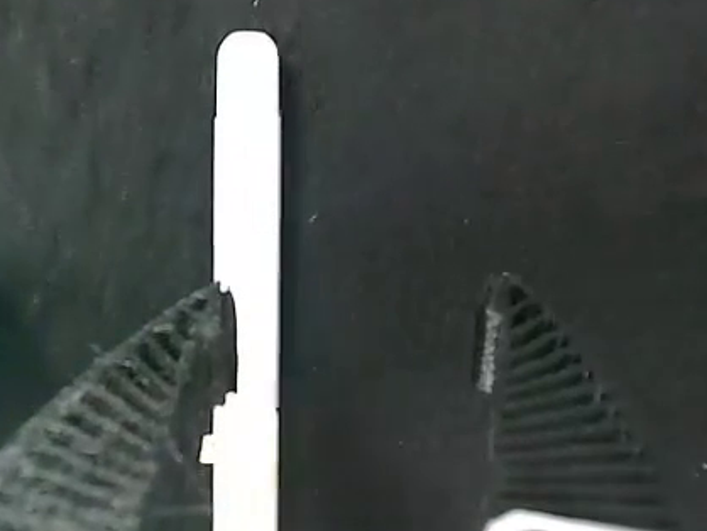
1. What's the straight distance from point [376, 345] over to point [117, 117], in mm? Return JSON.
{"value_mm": 70}
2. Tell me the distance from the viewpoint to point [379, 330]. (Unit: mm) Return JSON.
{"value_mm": 157}
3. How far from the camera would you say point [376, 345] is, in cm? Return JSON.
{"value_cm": 15.8}
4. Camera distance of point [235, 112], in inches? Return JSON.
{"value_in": 5.6}
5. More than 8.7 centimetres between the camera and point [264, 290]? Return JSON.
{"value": true}
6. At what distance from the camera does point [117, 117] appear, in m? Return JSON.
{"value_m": 0.149}
